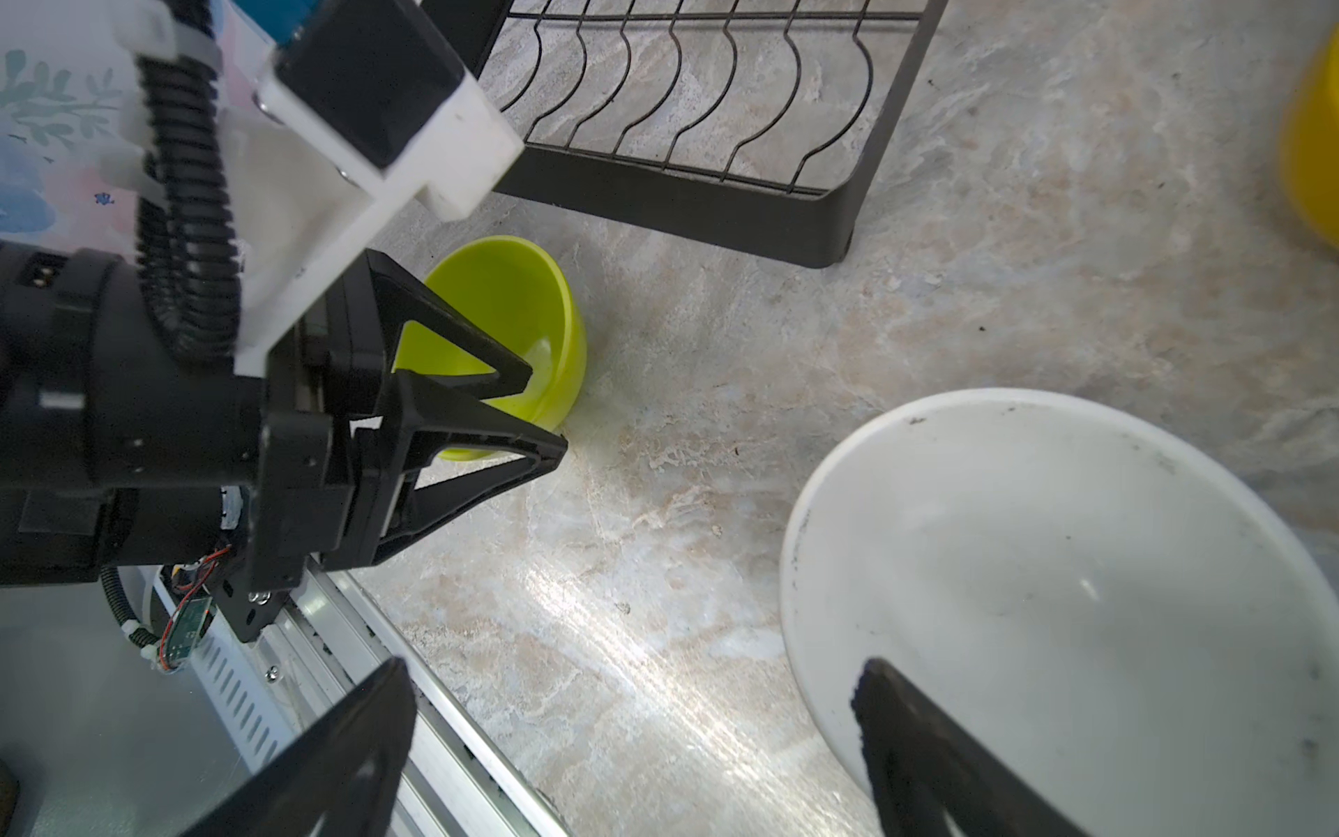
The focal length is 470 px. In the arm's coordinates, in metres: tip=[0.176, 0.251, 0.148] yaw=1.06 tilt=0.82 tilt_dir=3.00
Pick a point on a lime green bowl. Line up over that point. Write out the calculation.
Lime green bowl: at (499, 280)
Going straight down, the gripper lands at: (749, 618)
Error right in the image ≈ -0.128 m
Error up in the image ≈ 0.170 m
Image right, in the arm's axes = (cos(yaw), sin(yaw)) = (cos(1.06), sin(1.06)) = (0.489, 0.872)
Image up, in the arm's axes = (-sin(yaw), cos(yaw)) = (-0.872, 0.489)
Move = error right * image right + error up * image up = -0.128 * (0.489, 0.872) + 0.170 * (-0.872, 0.489) = (-0.211, -0.028) m
Target = tip + move = (0.176, 0.251) + (-0.211, -0.028) = (-0.035, 0.223) m
Length of the move = sqrt((-0.211)^2 + (-0.028)^2) = 0.213 m
Lined up already (within 0.02 m)? 0.213 >= 0.02, so no
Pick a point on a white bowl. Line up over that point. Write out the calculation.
White bowl: at (1025, 547)
Going straight down, the gripper lands at: (749, 618)
Error right in the image ≈ 0.113 m
Error up in the image ≈ 0.030 m
Image right, in the arm's axes = (cos(yaw), sin(yaw)) = (cos(1.06), sin(1.06)) = (0.489, 0.872)
Image up, in the arm's axes = (-sin(yaw), cos(yaw)) = (-0.872, 0.489)
Move = error right * image right + error up * image up = 0.113 * (0.489, 0.872) + 0.030 * (-0.872, 0.489) = (0.029, 0.113) m
Target = tip + move = (0.176, 0.251) + (0.029, 0.113) = (0.205, 0.364) m
Length of the move = sqrt(0.029^2 + 0.113^2) = 0.117 m
Lined up already (within 0.02 m)? 0.117 >= 0.02, so no
